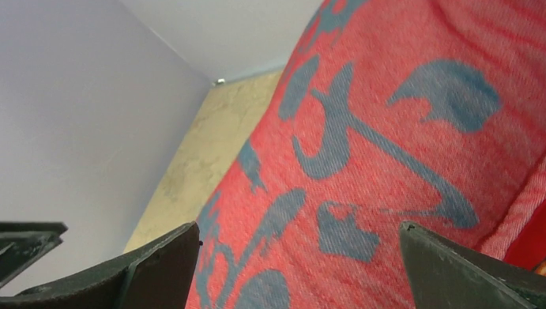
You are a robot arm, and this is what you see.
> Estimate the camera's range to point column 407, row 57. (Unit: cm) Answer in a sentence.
The photo places point column 407, row 57 at a depth of 24.7 centimeters.
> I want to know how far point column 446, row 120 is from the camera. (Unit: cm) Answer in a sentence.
The estimated depth of point column 446, row 120 from the camera is 21.6 centimeters.
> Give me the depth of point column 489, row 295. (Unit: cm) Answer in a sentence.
Along the camera's viewing axis, point column 489, row 295 is 6.0 centimeters out.
